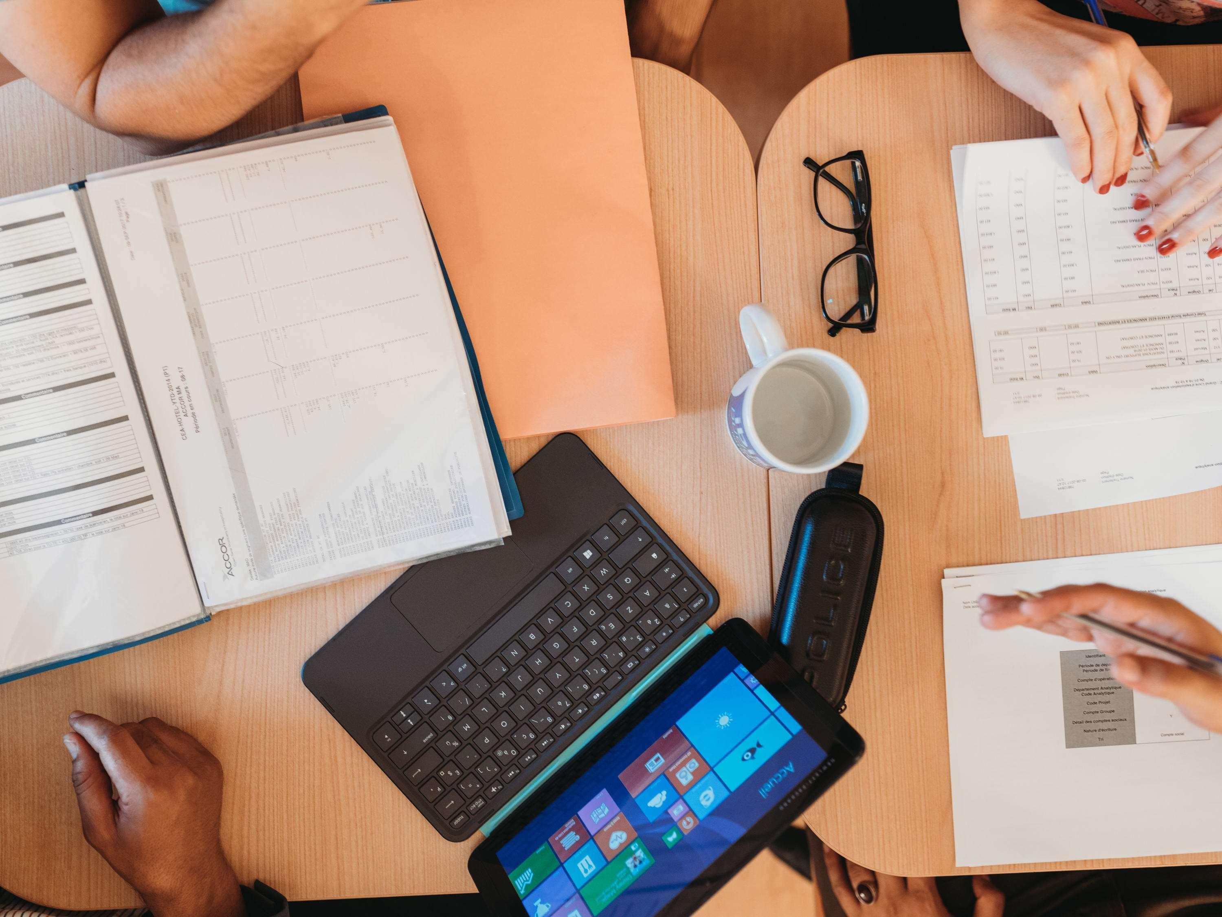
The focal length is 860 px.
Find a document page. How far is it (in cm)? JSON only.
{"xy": [298, 361], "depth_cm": 56.0}
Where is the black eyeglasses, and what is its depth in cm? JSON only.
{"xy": [860, 254], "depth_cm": 61.6}
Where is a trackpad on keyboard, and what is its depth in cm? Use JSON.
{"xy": [461, 592], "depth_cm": 61.6}
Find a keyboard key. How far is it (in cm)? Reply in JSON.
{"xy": [516, 619], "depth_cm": 61.4}
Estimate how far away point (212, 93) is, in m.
0.551
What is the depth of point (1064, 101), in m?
0.594
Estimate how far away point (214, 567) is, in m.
0.566
